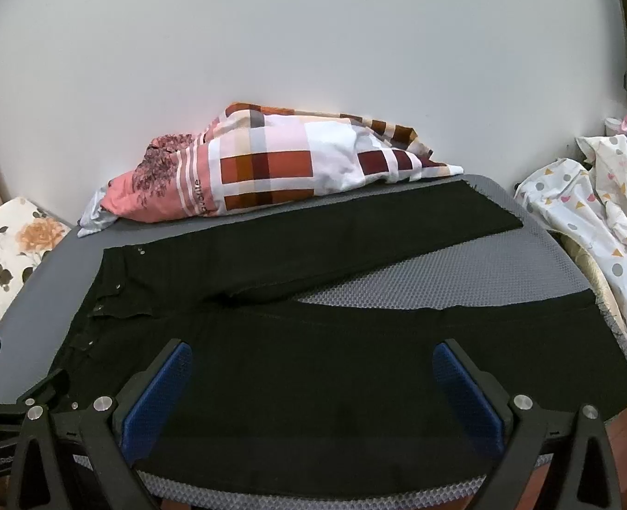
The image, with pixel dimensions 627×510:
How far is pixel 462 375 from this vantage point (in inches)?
3.18

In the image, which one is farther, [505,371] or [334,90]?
[334,90]

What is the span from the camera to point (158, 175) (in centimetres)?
53.1

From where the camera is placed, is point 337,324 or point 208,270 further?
point 208,270

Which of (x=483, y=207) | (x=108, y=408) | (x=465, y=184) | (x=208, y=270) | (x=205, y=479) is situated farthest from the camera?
(x=465, y=184)

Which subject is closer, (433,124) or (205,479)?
(205,479)

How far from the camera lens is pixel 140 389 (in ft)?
0.23

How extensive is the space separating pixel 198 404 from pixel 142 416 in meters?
0.21

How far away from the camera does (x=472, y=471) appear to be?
0.16 m

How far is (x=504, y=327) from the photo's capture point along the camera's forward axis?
10.65 inches

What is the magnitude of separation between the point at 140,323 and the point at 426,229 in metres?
0.44

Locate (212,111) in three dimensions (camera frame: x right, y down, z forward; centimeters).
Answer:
(-23.8, -34.1, 59.3)

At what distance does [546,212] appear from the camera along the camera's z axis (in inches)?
22.11

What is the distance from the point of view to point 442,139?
642 millimetres

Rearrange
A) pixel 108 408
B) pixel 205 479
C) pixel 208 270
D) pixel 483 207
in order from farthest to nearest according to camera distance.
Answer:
pixel 483 207, pixel 208 270, pixel 205 479, pixel 108 408

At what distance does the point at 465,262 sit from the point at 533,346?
0.16 meters

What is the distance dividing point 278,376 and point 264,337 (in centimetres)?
5.1

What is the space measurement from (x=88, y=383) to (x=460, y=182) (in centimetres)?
73.9

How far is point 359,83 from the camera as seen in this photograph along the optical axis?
22.46 inches

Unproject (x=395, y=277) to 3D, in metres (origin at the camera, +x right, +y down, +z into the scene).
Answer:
(0.106, 0.030, 0.364)

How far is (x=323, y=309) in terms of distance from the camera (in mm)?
328

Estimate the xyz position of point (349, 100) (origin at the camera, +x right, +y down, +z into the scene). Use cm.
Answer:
(8.4, -35.7, 59.5)

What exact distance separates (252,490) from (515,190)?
3.051 feet
